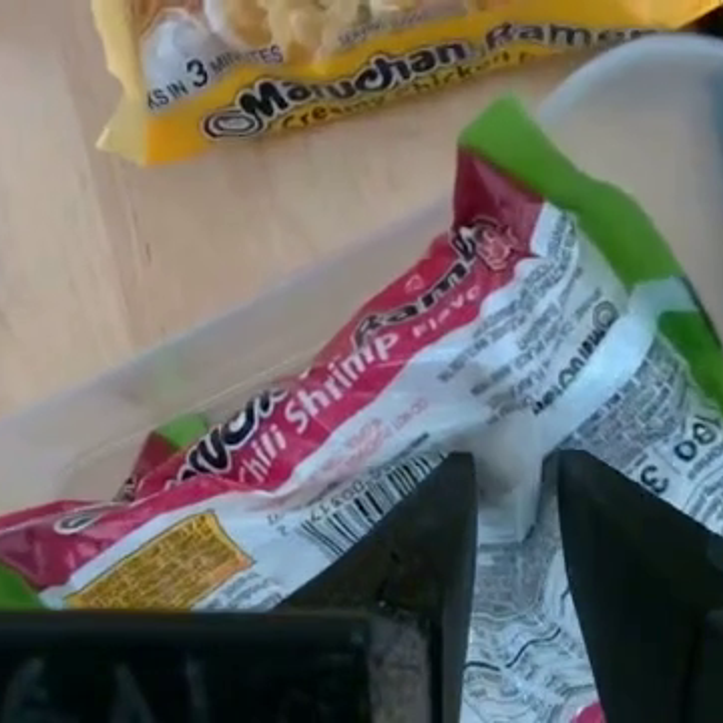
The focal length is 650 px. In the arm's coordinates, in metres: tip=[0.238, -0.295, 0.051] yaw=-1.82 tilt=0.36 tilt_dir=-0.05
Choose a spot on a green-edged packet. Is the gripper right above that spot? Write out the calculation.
Green-edged packet: pixel (507, 382)
Where the gripper would land: (512, 478)
Offset right in the picture ≈ -0.001 m
Offset up in the picture ≈ 0.016 m
Picture right, in the arm's axes = (cos(yaw), sin(yaw)) = (cos(-1.82), sin(-1.82)) = (-0.247, -0.969)
Picture up, in the arm's axes = (-sin(yaw), cos(yaw)) = (0.969, -0.247)
Move = offset right × picture right + offset up × picture up = -0.001 × (-0.247, -0.969) + 0.016 × (0.969, -0.247) = (0.016, -0.003) m
Target = tip + move = (0.238, -0.295) + (0.016, -0.003) = (0.254, -0.298) m
Distance to move = √(0.016² + (-0.003)²) = 0.016 m
Lined up (within 0.02 m)? 0.016 < 0.02, so yes
